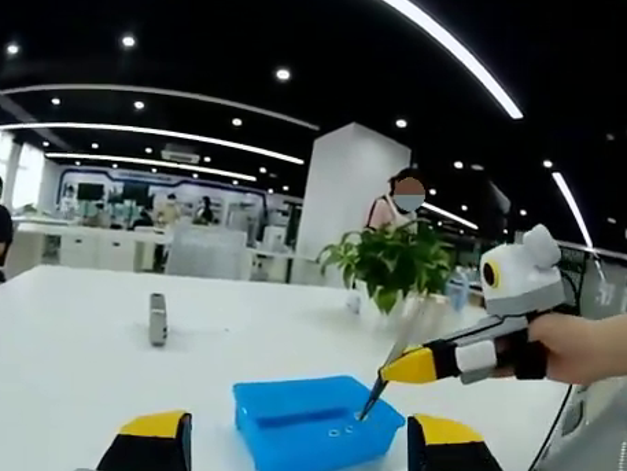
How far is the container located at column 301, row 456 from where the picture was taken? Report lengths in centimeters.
19.7 centimeters, roughly.
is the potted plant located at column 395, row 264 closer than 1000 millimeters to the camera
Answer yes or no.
Yes.
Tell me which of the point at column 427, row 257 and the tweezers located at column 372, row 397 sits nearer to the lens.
It's the tweezers located at column 372, row 397.
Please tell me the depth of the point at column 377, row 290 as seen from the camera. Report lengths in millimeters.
That's 762 millimeters.
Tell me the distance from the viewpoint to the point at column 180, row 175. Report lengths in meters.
4.710 meters, roughly.
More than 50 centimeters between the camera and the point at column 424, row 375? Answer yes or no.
No.
